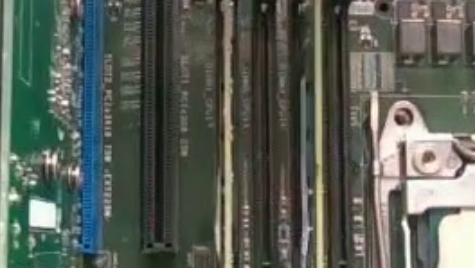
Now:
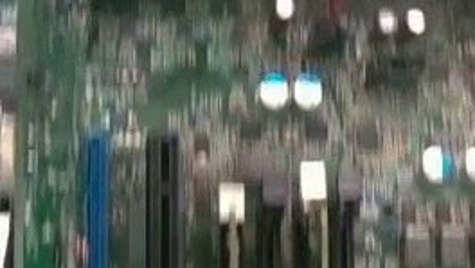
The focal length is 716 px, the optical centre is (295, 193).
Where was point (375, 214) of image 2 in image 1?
[370, 9]
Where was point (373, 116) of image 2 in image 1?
out of view
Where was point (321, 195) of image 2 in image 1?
out of view
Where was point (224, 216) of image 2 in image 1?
out of view
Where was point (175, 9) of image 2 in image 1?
out of view
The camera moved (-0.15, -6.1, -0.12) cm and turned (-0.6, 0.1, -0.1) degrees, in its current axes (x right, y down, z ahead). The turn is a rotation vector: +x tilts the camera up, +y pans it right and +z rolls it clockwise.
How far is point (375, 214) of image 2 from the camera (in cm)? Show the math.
Same point in image 1: (370, 9)
Lens distortion: small
Corrected for the turn = (370, 9) rotated by (0.6, -0.1, 0.1) degrees = (369, 1)
Disparity in y = 1 - 214 = -213 px
Pixels from centre = 1 - 193 = -192 px
Depth = (focal length * move down - pixels from centre * move ahead) / disparity = (716 * (-6.1) - (-192) * (-0.12)) / (-213) = (-4367.6 - 23.04) / (-213) = -4390.64 / (-213) = 20.6 cm
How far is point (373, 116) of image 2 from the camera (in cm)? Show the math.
Same point in image 1: out of view, so can't triangulate
Estimated depth: about 20.7 cm
